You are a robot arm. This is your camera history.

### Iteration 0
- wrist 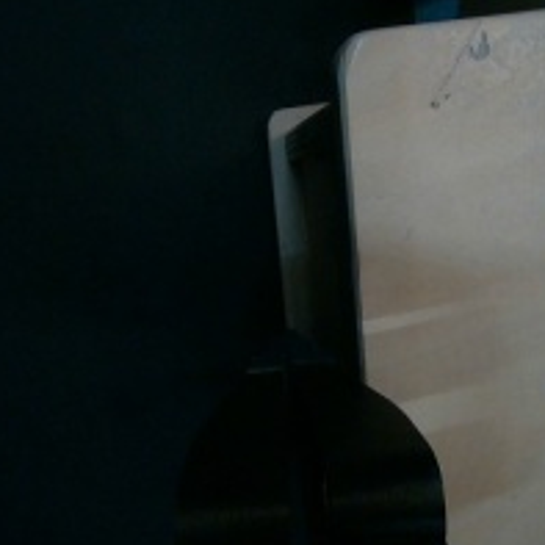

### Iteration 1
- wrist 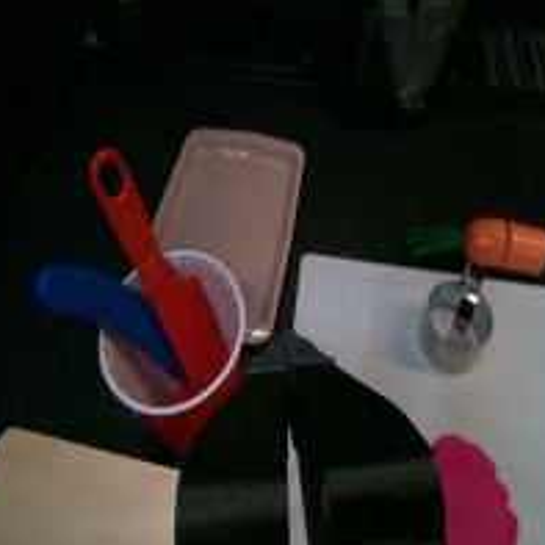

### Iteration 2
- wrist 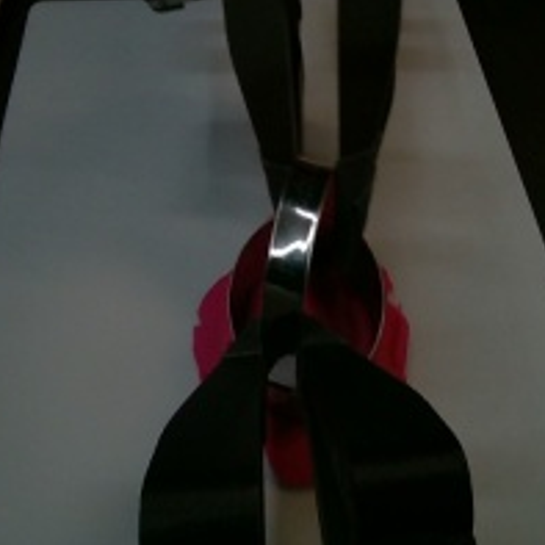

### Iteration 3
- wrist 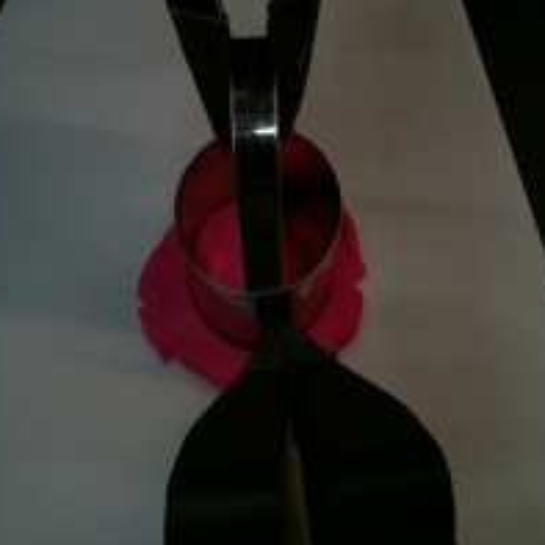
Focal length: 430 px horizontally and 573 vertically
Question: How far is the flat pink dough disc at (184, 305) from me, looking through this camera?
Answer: Roughly 15.4 cm from the viewpoint.

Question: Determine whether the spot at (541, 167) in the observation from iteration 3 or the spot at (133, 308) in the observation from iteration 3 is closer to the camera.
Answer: That's the spot at (133, 308) in the observation from iteration 3.

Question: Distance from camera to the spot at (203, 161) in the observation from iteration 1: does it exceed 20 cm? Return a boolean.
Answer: True

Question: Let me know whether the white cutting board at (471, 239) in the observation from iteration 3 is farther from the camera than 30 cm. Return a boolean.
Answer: False

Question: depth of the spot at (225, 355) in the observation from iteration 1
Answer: Roughly 34.1 cm from the viewpoint.

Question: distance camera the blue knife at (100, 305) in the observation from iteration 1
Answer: Estimated at 27.0 cm.

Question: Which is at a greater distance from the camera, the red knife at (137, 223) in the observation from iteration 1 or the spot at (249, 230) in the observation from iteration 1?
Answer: Probably the spot at (249, 230) in the observation from iteration 1.

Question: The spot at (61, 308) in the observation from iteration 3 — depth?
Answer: 15.9 cm from the camera.

